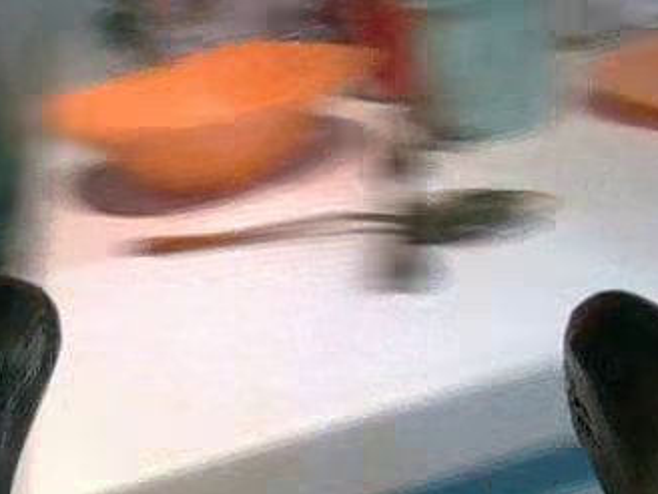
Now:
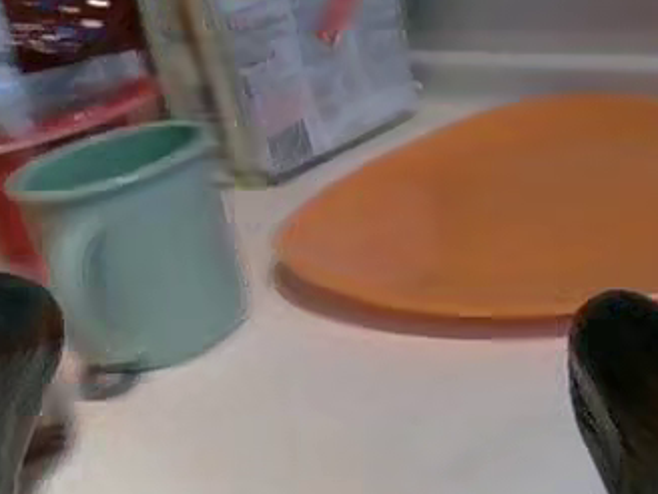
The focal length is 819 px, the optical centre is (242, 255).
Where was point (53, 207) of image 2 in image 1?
[448, 10]
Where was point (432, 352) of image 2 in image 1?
out of view
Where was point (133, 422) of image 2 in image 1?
[477, 161]
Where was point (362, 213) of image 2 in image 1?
out of view
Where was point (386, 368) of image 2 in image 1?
out of view
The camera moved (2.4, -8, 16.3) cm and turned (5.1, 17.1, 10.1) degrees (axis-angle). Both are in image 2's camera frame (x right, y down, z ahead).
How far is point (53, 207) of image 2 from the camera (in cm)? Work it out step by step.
Same point in image 1: (448, 10)
Lens distortion: small
Corrected for the turn = (448, 10) rotated by (-5.1, -17.1, -10.1) degrees = (161, 82)
Parallax in y = 82 - 207 = -125 px
Pixels from centre = 82 - 255 = -173 px
Depth = (focal length · move down - pixels from centre · move ahead) / parallax = (819 · (-8) - (-173) · 16.3) / (-125) = (-6552 - (-2819.9)) / (-125) = -3732.1 / (-125) = 29.9 cm
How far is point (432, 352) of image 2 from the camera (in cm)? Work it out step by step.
Same point in image 1: out of view, so can't triangulate
Depth ≈ 28.8 cm
